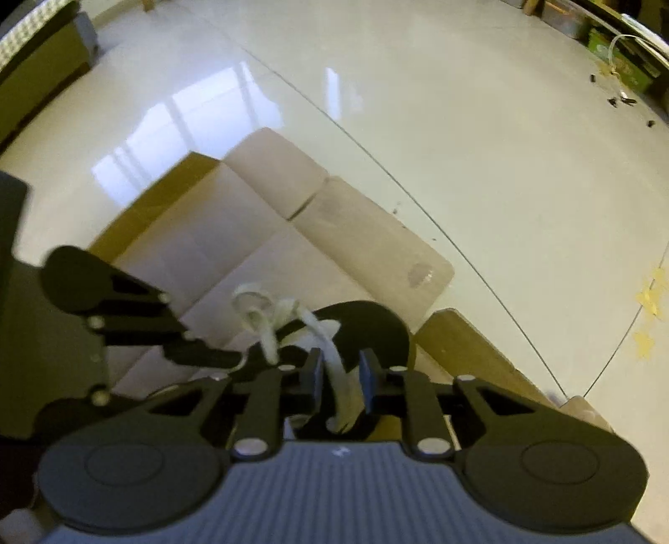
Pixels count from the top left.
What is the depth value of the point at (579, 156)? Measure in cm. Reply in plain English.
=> Seen from the camera, the point at (579, 156) lies at a depth of 36.8 cm.
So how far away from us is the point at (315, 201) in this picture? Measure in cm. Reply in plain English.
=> The camera is separated from the point at (315, 201) by 29.1 cm.
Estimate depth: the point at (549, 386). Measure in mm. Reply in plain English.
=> The point at (549, 386) has a depth from the camera of 244 mm.
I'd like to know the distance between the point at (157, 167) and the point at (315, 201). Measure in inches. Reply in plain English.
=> The Euclidean distance from the point at (157, 167) to the point at (315, 201) measures 9.4 in.
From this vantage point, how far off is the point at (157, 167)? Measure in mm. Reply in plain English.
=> From the viewpoint of this photo, the point at (157, 167) is 340 mm away.
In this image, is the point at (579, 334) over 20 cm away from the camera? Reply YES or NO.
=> YES.
